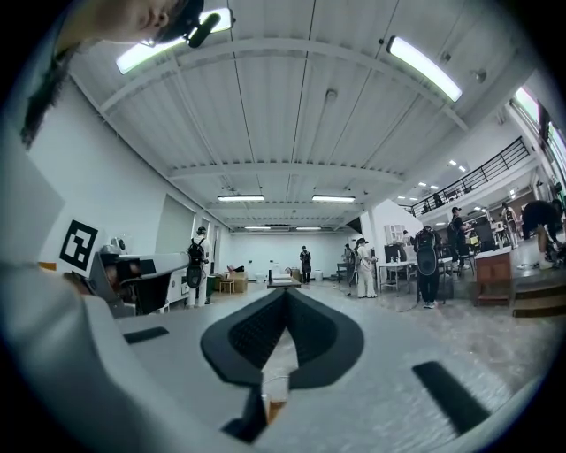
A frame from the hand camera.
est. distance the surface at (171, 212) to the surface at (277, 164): 291.7 centimeters
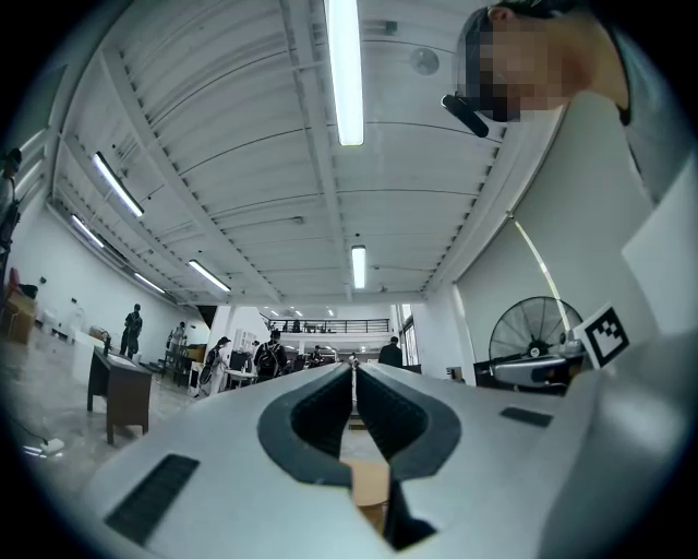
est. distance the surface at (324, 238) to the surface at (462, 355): 307.1 centimeters
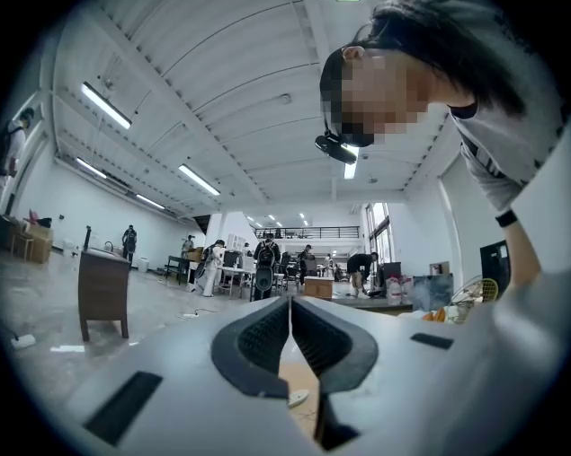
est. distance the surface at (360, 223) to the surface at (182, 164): 668.0 centimeters
